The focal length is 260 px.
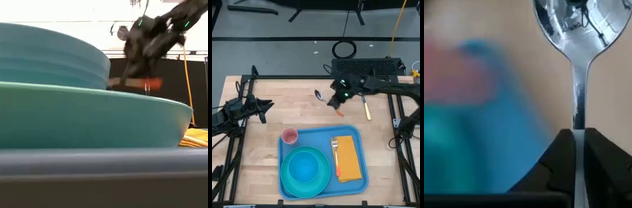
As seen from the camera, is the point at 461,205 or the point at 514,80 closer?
the point at 461,205

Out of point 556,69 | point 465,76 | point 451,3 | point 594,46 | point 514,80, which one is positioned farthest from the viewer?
point 451,3

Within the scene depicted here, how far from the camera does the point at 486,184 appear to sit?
331 mm

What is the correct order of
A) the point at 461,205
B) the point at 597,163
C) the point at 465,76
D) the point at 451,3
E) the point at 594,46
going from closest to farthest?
1. the point at 461,205
2. the point at 597,163
3. the point at 594,46
4. the point at 465,76
5. the point at 451,3

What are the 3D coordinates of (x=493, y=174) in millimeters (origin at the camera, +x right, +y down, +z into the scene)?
(-41, 86, 326)

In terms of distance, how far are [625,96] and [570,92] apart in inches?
2.36

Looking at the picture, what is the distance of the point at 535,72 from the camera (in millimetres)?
312

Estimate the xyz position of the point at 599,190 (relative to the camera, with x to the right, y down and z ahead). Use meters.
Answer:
(0.020, 0.024, 0.073)

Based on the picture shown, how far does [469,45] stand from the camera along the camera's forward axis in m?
0.388

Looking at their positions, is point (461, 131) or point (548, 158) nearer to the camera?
point (548, 158)

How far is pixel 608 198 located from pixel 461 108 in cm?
33.4

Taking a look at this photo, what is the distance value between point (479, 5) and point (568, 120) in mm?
243

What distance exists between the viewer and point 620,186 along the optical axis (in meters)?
0.060

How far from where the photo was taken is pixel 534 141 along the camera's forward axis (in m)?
0.296

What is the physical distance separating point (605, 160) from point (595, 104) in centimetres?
18.9

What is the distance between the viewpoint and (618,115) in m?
0.240

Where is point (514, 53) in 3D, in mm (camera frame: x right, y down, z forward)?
(-16, -66, 341)

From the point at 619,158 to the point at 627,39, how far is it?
0.202 m

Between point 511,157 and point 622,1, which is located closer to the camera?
point 622,1

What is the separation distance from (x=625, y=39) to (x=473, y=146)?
0.763 ft

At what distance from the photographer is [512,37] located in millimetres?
348

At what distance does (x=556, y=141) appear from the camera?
9.1cm

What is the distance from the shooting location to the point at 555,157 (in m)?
0.077
